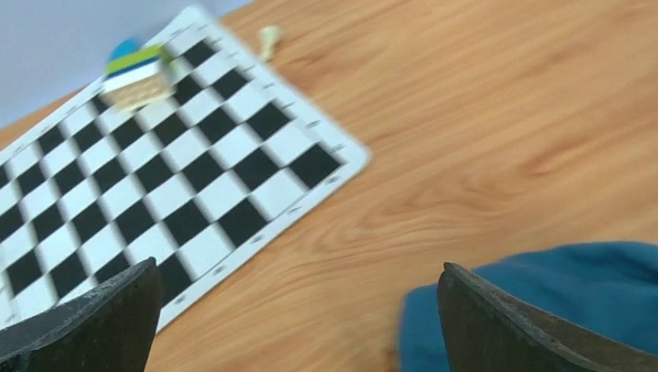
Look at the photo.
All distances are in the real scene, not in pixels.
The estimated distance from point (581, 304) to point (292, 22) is thirty-nine centimetres.
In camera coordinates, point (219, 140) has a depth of forty-four centimetres.
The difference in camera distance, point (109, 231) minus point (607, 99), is six centimetres.
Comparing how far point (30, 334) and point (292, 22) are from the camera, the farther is point (292, 22).
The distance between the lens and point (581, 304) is twenty-three centimetres.
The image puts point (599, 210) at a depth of thirty-one centimetres.
